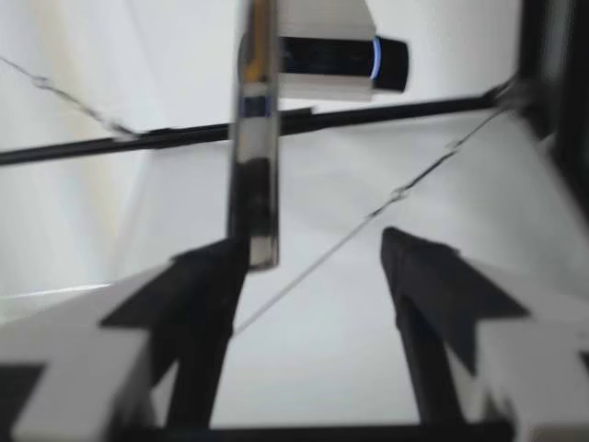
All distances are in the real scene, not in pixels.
The spot at [352, 348] and the spot at [522, 82]: distance? Answer: 49.3cm
What depth would a depth sensor at the camera report for the spot at [352, 348]? Answer: 58.4cm
Which object, the spot at [535, 178] or the spot at [200, 123], has more distance to the camera? Answer: the spot at [200, 123]
I want to know how far the spot at [522, 82] is from the camera. Answer: 84.5cm
What's the range from the camera to the spot at [101, 188]? Answer: 108.2cm
